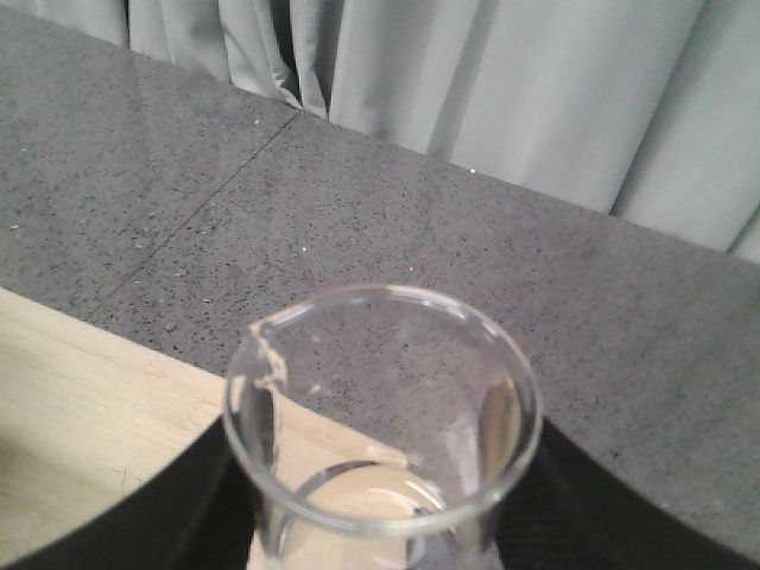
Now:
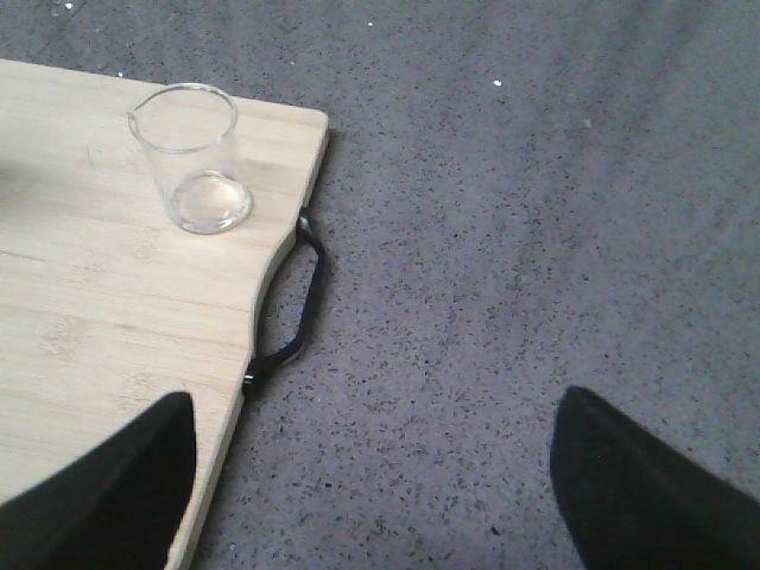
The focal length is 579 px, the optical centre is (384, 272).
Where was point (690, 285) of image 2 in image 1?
out of view
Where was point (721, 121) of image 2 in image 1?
out of view
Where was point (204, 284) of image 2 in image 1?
out of view
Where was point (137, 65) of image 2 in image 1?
[210, 333]
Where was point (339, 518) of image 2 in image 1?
out of view
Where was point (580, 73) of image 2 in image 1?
[699, 425]
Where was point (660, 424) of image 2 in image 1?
out of view
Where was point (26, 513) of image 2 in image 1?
on the gripper
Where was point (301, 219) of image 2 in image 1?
out of view
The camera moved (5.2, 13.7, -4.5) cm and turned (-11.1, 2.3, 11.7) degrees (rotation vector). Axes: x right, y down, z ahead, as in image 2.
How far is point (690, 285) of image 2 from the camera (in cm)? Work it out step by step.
Same point in image 1: out of view, so can't triangulate
Depth ≈ 33.5 cm
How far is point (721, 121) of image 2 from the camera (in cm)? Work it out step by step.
Same point in image 1: out of view, so can't triangulate
Depth ≈ 43.4 cm
